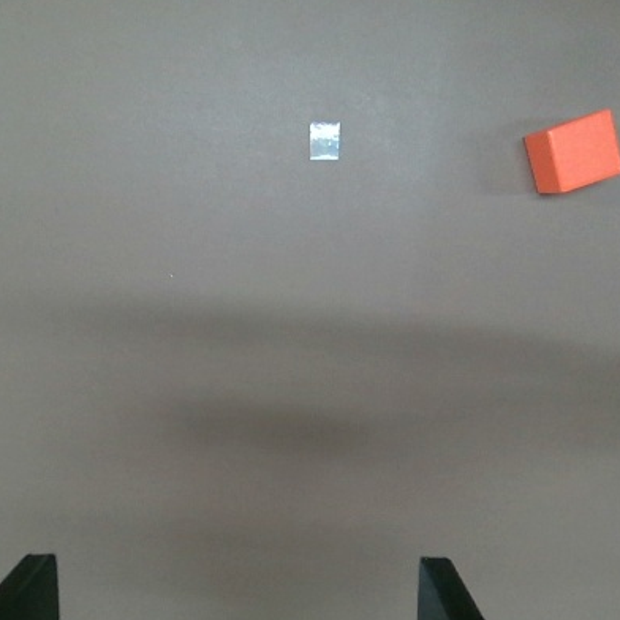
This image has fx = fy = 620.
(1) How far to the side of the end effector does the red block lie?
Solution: right 0.233m
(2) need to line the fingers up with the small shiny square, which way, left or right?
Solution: right
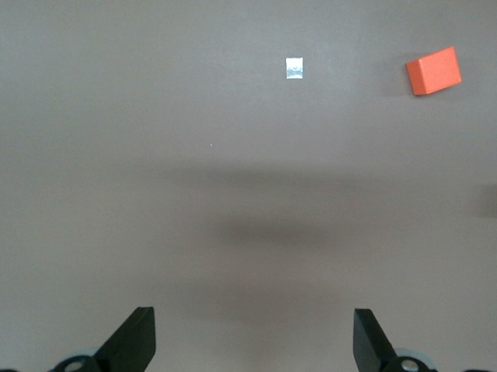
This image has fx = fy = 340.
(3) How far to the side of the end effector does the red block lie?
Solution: right 0.224m
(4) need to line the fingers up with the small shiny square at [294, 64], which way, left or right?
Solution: right
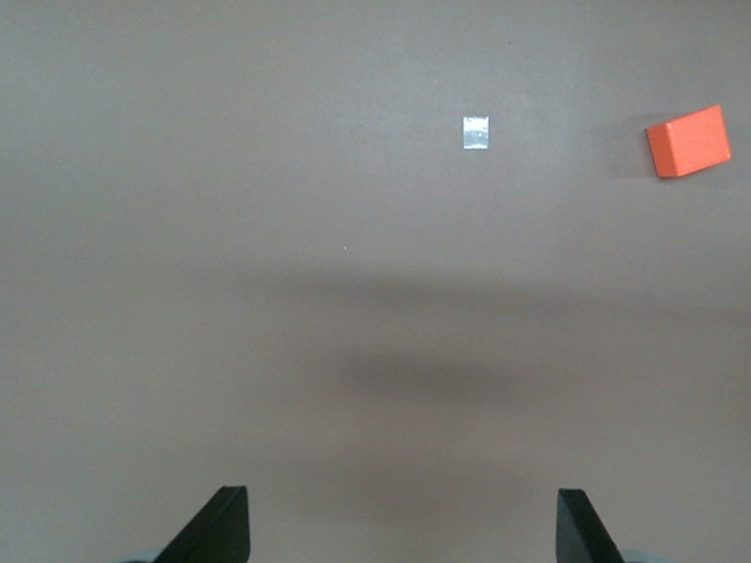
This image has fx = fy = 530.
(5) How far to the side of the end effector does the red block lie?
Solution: right 0.230m
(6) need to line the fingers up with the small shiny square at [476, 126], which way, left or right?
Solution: right
